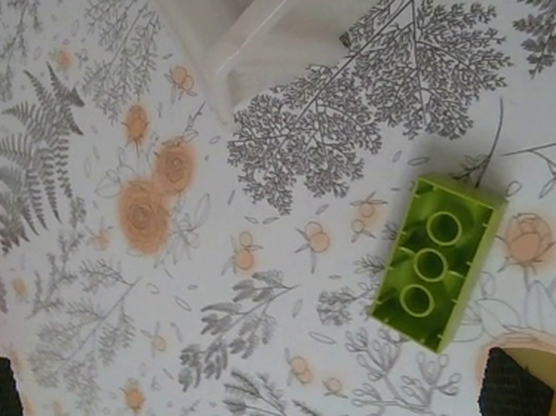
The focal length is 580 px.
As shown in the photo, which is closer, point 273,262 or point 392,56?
point 392,56

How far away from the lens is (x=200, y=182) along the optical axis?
317mm

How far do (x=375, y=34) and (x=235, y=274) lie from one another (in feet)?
0.471

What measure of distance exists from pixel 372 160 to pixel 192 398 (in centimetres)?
18.4

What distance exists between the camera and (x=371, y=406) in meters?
0.281

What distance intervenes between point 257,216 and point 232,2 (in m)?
0.111

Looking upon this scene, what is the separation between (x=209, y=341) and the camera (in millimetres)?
332

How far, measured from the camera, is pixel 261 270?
303 millimetres

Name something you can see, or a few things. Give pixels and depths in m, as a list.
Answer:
- table [283,396]: 0.309 m

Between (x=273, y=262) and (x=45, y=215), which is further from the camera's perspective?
(x=45, y=215)

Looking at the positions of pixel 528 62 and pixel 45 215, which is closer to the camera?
pixel 528 62

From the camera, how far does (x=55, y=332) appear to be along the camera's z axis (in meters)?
0.415

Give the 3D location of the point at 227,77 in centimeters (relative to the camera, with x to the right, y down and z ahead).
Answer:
(-1.9, -4.8, 21.0)

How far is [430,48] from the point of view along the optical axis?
0.783ft

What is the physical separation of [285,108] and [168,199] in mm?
96

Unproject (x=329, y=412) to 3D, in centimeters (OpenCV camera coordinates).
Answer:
(2.5, 10.0, 29.4)

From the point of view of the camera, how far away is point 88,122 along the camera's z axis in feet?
1.195

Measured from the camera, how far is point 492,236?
0.750 ft
